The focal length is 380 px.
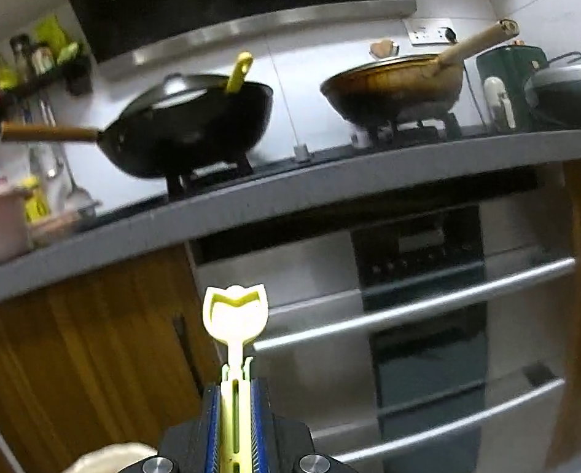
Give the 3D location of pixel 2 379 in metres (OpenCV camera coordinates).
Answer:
(-0.475, 0.222, 0.460)

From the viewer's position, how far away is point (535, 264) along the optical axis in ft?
1.642

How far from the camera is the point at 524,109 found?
77.9 cm

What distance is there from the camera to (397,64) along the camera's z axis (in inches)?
24.67

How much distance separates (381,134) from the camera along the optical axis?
2.607ft

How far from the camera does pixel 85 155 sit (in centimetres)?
95.6

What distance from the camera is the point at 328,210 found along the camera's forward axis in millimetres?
496

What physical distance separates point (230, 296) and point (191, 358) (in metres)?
0.358

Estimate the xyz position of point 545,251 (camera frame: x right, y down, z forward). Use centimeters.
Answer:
(40.3, 0.5, 49.9)

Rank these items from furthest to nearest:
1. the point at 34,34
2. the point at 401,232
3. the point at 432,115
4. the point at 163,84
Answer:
the point at 34,34, the point at 432,115, the point at 163,84, the point at 401,232

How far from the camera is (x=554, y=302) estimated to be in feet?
1.681

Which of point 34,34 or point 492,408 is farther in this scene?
point 34,34

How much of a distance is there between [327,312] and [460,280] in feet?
0.647

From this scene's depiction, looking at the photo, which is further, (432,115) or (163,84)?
(432,115)

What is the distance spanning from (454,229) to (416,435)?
0.301m

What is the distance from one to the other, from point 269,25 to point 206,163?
51.3 cm

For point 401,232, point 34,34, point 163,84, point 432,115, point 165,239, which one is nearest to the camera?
point 165,239

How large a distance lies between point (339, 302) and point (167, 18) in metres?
0.834

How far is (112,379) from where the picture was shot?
474 mm

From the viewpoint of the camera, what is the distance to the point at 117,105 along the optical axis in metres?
0.956

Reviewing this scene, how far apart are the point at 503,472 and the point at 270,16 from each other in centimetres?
118.6

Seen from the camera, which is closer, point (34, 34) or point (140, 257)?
point (140, 257)

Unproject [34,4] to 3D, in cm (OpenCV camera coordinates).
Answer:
(-69.1, -72.7, 76.5)
